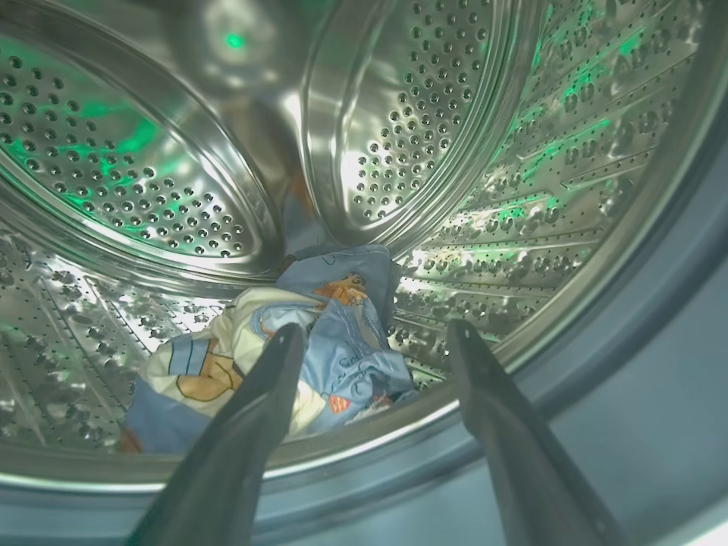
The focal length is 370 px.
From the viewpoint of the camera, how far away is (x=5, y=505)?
0.432 feet

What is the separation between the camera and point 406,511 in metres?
0.160

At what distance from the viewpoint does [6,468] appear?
13.7 centimetres

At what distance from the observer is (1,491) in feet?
0.438

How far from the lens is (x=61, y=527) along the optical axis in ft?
0.445

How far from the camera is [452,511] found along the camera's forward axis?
0.152m

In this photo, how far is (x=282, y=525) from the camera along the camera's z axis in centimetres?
16.2

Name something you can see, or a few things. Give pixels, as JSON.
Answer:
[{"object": "steel drum", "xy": [432, 113]}]

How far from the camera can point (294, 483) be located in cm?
17.2
